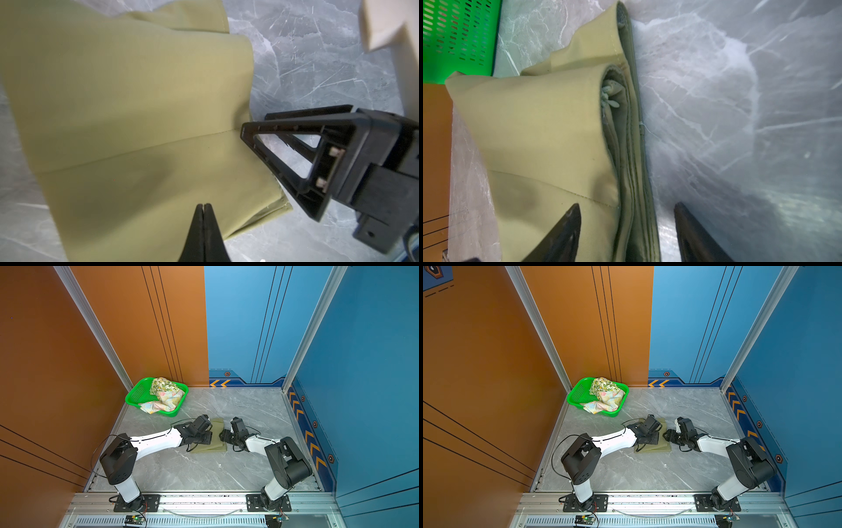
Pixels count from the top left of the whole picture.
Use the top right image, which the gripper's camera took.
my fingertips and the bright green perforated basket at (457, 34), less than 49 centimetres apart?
Yes

